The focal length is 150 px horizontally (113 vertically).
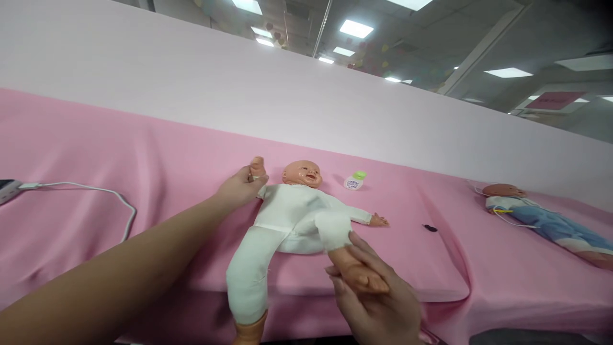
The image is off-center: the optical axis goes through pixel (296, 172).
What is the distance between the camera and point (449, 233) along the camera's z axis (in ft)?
1.483

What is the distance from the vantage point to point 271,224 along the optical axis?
0.293 m

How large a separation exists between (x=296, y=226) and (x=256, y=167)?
0.603 ft

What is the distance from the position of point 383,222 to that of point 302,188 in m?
0.261

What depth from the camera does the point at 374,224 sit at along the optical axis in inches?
16.20

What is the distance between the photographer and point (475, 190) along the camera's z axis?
3.113ft

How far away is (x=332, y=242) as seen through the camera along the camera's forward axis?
0.682 ft

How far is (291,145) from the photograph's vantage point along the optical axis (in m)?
0.697

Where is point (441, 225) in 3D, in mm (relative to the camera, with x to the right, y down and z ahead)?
(457, 221, 481)

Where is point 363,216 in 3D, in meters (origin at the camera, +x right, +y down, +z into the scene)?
(0.174, 0.152, 0.395)

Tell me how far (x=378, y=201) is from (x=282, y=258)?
0.422 metres

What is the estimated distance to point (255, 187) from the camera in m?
0.318

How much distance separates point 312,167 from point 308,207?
0.516 ft

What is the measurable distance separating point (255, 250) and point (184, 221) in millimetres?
129

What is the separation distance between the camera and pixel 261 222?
0.299m

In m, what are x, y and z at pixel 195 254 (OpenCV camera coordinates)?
(-0.160, 0.174, 0.244)

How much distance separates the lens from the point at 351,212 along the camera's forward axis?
392mm
